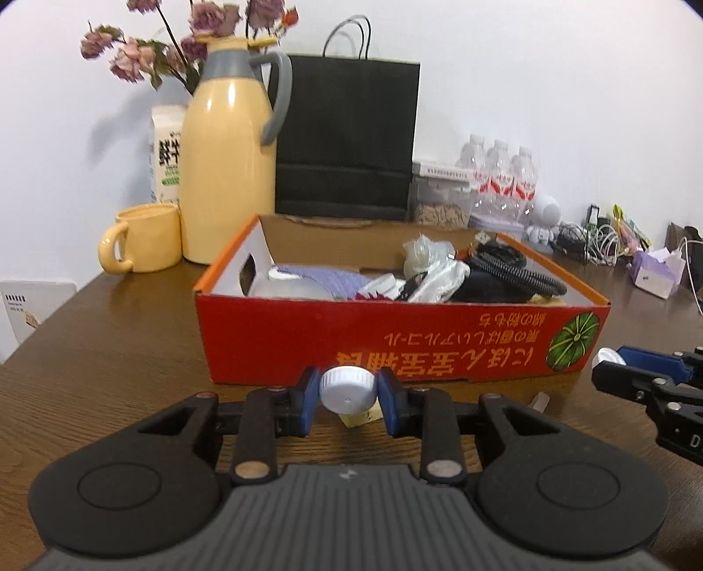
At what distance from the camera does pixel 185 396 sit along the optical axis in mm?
200

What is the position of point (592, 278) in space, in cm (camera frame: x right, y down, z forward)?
(49.2, -3.0, 53.3)

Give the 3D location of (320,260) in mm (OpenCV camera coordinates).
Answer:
(-37, -43, 419)

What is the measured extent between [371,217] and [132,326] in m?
0.416

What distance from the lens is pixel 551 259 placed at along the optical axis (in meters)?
0.620

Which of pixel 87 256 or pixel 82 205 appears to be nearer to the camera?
pixel 82 205

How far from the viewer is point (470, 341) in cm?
21.4

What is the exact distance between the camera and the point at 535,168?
655 millimetres

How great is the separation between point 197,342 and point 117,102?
652mm

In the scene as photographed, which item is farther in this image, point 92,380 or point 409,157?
point 409,157

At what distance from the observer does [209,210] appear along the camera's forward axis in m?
0.385

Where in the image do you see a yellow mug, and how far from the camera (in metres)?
(145, 240), 0.364 metres

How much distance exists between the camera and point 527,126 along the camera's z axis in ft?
2.005

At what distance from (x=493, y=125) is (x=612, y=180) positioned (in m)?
0.444

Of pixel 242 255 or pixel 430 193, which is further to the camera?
pixel 430 193

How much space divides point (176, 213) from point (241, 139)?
0.135 m

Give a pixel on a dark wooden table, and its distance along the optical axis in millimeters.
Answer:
(110, 352), 227 millimeters

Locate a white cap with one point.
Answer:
(348,390)

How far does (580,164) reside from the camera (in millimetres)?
654

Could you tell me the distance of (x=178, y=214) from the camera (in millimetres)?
402

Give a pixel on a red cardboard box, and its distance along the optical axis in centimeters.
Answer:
(396,343), 20.8 centimeters
